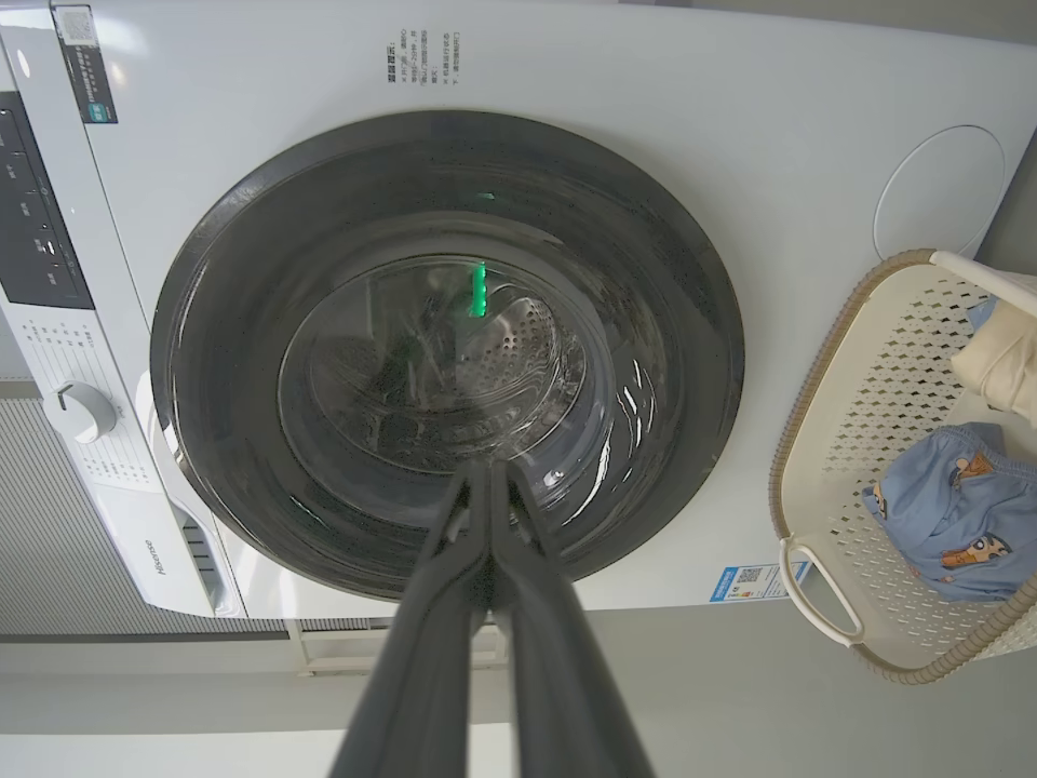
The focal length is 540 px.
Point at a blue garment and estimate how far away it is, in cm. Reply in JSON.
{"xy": [971, 509], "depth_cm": 36.7}
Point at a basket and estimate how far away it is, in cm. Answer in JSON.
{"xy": [879, 392], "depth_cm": 46.7}
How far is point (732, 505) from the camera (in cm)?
56.2
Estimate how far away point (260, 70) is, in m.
0.322
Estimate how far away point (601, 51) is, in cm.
32.6
